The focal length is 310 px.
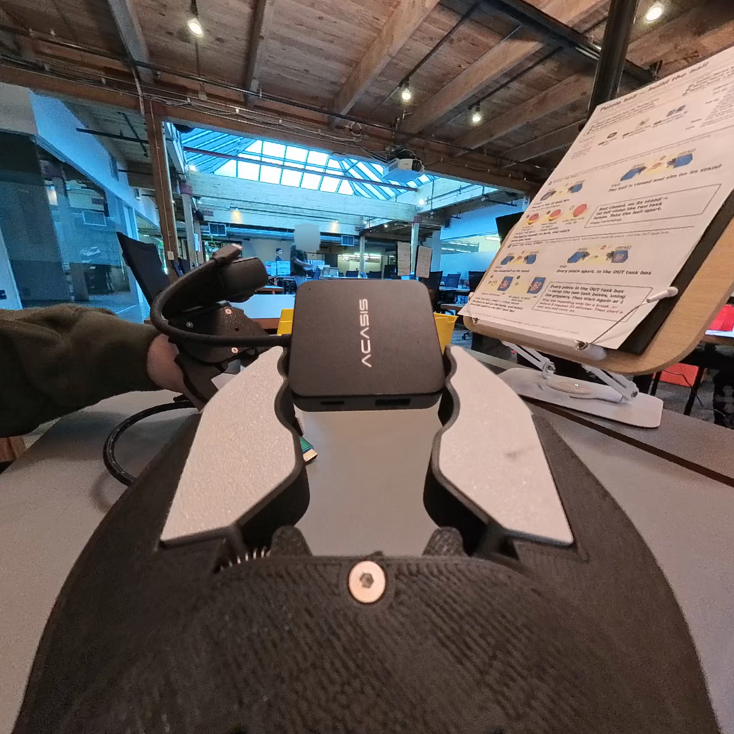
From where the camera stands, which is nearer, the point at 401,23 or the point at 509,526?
the point at 509,526

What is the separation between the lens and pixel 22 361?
283mm

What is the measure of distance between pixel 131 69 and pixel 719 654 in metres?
6.160

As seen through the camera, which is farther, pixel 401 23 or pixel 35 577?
pixel 401 23

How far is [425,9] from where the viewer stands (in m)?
2.708

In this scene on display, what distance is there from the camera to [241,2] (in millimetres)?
3053

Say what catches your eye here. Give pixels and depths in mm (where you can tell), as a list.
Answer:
- grey table (635, 496): 258 mm
- black switch box (363, 337): 125 mm
- yellow bin (442, 322)
- printed sheet (595, 238): 412 mm

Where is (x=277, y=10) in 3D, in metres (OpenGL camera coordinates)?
(-0.909, 3.629, -3.135)

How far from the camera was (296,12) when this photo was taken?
3142 mm

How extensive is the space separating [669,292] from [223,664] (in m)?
0.434

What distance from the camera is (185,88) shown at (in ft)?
13.661

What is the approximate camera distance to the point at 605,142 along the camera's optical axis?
0.484m

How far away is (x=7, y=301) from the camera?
12.623 feet

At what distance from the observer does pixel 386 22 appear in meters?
3.202

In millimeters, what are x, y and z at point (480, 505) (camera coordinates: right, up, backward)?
(24, -30, -66)

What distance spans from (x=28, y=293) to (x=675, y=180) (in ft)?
20.912

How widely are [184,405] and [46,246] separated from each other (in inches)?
235.07
